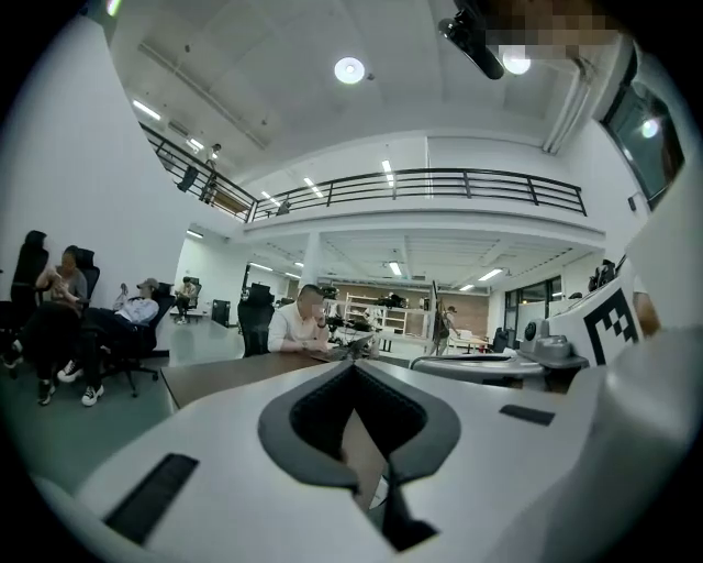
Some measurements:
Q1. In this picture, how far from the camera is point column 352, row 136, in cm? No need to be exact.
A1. 335 cm

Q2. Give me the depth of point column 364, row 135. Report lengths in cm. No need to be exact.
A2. 324 cm

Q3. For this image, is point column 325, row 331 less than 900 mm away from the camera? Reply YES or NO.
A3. NO

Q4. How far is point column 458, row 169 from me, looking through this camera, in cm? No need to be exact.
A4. 245 cm

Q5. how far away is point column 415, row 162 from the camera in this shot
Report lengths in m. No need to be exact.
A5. 4.55 m

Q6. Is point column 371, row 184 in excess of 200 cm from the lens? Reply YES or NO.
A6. YES

